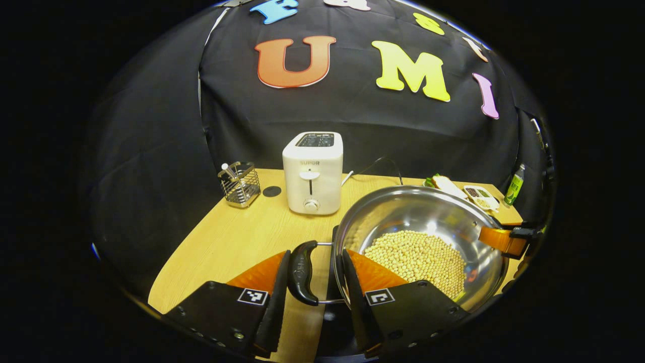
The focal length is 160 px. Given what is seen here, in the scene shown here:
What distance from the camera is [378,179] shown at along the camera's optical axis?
50.7 centimetres

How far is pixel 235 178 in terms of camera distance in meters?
0.29

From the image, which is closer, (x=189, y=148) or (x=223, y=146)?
(x=189, y=148)

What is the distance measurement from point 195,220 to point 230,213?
1.171 feet

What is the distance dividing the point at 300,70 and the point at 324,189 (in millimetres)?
483

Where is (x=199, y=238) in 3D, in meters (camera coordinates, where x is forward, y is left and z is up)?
(0.232, 0.238, -0.122)

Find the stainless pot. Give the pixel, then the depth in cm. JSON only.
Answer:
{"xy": [418, 222], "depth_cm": 23.8}

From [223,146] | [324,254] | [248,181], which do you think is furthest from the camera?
[223,146]

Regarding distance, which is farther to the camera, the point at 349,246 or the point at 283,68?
the point at 283,68

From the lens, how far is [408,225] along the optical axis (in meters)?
0.24

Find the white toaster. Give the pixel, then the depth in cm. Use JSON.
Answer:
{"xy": [312, 174], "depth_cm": 27.6}

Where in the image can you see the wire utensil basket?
[240, 184]

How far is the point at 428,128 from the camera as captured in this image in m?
0.50

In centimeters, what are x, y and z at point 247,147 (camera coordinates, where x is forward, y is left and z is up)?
(55.9, 28.0, 15.7)

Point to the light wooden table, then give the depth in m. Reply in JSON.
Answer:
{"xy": [227, 242], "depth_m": 0.240}

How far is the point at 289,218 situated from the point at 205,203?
457mm

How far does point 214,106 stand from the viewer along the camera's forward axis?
45.7 cm

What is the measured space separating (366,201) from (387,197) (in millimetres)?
43

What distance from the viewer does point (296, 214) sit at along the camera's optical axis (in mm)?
333

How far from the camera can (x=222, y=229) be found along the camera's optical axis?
26.7cm

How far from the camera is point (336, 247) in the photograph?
14.4 cm
